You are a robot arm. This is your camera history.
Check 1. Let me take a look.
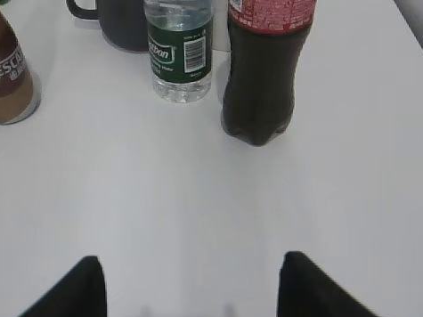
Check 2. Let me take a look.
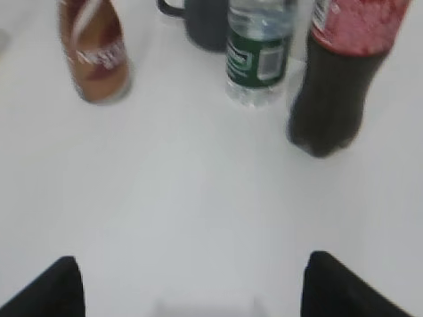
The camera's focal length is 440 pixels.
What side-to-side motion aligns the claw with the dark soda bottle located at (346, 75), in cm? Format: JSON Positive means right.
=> {"right_cm": 10.5}
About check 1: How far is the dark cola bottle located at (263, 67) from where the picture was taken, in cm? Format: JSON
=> {"value_cm": 30.6}
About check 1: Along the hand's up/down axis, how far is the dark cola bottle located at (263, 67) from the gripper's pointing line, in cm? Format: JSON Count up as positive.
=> {"up_cm": 3.0}
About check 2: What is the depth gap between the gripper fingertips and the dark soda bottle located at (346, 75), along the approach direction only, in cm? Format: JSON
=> {"value_cm": 19.7}
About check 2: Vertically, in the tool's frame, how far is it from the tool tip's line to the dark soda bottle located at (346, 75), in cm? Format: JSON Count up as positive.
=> {"up_cm": 2.6}
